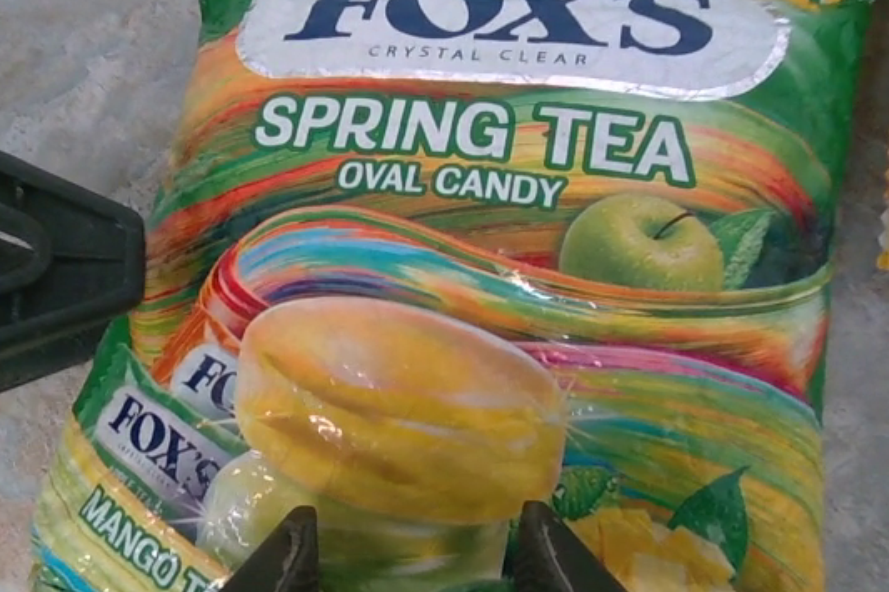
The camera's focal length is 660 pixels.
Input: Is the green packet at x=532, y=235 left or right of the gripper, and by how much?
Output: Right: 0.017 metres
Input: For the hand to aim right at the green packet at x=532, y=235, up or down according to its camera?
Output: Up
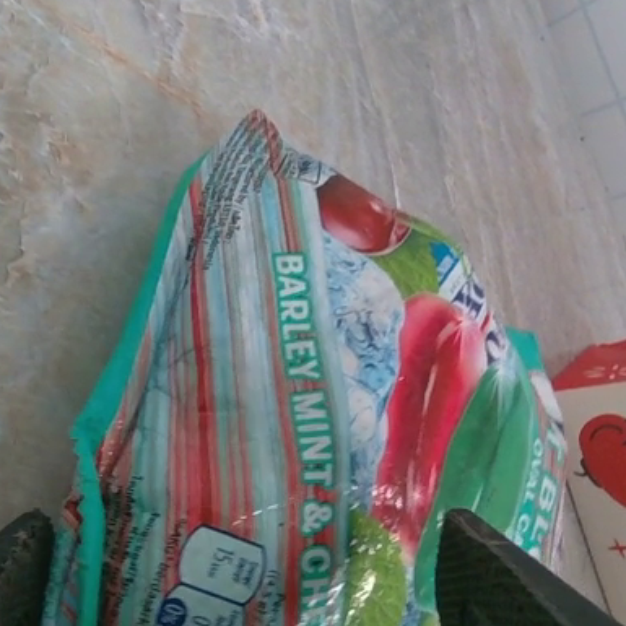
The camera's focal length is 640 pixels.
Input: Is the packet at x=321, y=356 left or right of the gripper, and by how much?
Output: Right: 0.012 metres
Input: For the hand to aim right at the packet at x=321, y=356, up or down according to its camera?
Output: Up
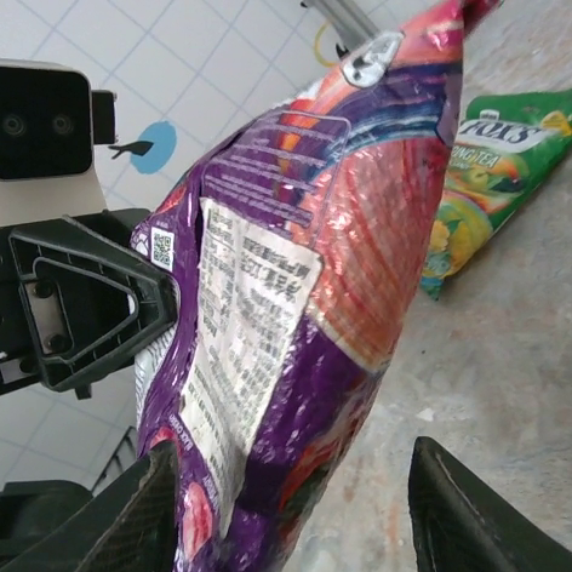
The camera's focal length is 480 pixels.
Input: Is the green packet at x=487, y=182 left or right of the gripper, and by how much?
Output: Right: 0.133 metres
